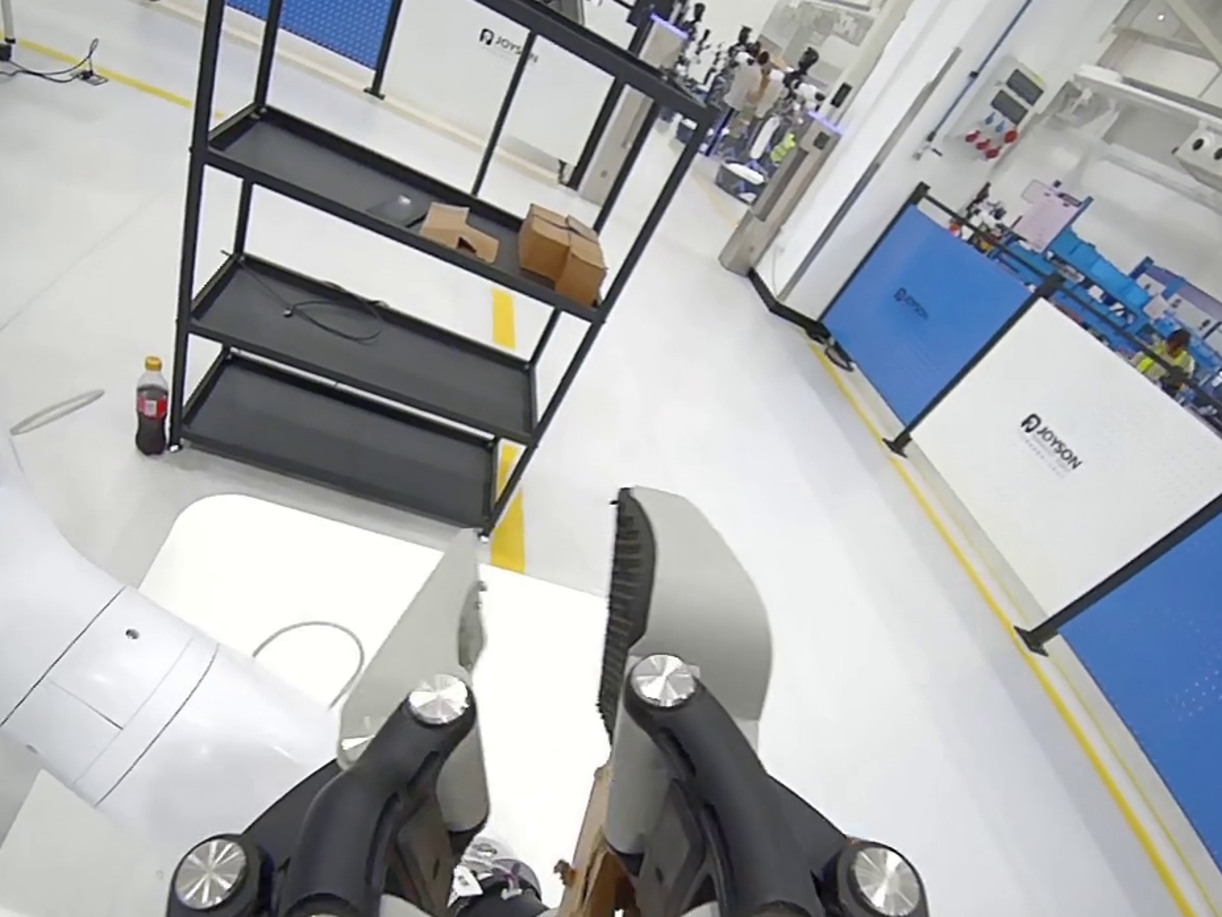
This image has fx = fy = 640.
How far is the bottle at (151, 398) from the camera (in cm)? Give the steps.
True size ≈ 19.3 cm
Endpoints: (151, 356), (151, 455)
Size in the image = 455 − 356 = 99 px
Distance = focal length × true size / size in the image = 640 × 19.3 / 99 = 124.8 cm
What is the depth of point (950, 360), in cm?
318.6
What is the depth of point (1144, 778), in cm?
210.7
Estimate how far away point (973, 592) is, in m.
2.590
